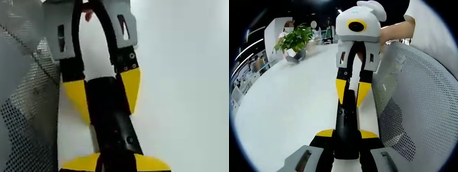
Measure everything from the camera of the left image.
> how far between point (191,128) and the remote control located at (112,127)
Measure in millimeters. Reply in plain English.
Between point (191,128) and the remote control located at (112,127), the distance is 88 mm.
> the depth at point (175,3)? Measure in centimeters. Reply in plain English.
In camera coordinates, point (175,3) has a depth of 38.7 cm.
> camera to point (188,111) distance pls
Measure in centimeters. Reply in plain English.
From the viewpoint of this photo, point (188,111) is 16.7 cm away.
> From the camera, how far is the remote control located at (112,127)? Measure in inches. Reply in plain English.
The range from the camera to the remote control located at (112,127) is 5.6 in.
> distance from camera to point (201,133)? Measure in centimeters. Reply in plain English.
The distance between the lens and point (201,133) is 14.7 cm.
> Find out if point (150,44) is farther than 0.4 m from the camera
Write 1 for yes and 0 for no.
0
